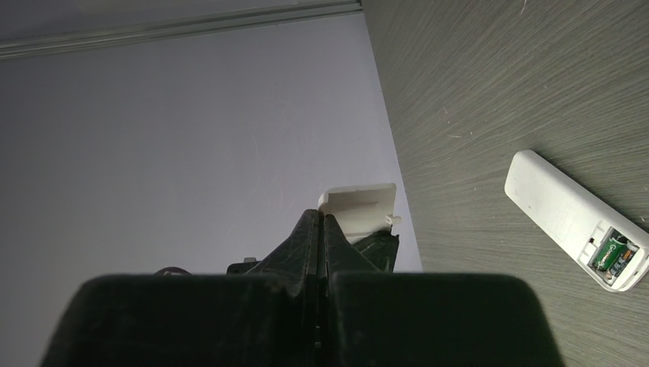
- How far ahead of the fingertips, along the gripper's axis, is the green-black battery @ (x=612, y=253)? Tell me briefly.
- 3.2 cm from the fingertips.
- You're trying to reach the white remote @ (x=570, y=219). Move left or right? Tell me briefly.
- Right, no doubt.
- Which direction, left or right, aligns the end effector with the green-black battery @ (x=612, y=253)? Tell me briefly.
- Right, no doubt.
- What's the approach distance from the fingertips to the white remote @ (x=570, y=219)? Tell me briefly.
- Approximately 6.6 cm.
